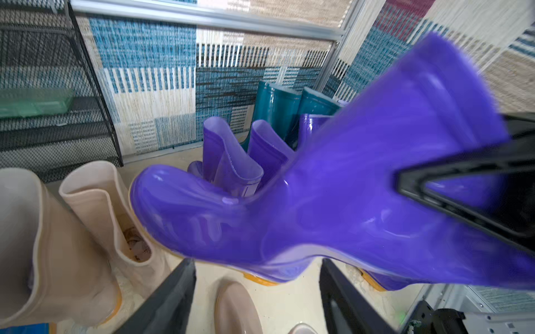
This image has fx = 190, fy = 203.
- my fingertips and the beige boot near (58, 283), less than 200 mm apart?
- no
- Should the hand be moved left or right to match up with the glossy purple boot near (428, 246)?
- right
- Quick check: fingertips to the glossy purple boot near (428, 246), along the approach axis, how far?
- 3 cm
